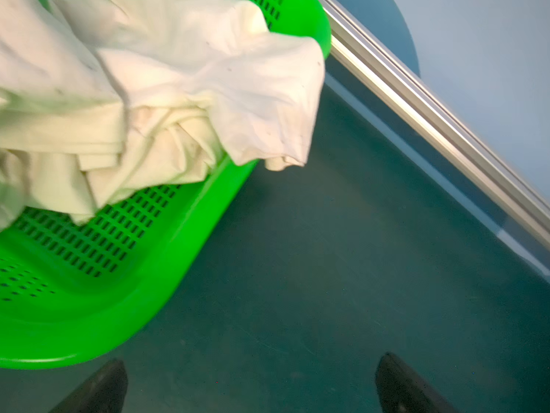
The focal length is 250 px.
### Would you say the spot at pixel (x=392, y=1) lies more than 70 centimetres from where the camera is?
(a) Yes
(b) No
b

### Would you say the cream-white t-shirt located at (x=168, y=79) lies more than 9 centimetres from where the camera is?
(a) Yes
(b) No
a

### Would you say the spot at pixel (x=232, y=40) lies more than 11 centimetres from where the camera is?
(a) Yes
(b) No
a

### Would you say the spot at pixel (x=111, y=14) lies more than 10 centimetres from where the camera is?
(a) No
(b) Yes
b

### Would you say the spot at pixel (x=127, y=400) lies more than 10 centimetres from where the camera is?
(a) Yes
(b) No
a

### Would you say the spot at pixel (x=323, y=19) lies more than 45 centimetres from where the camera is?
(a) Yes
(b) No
b

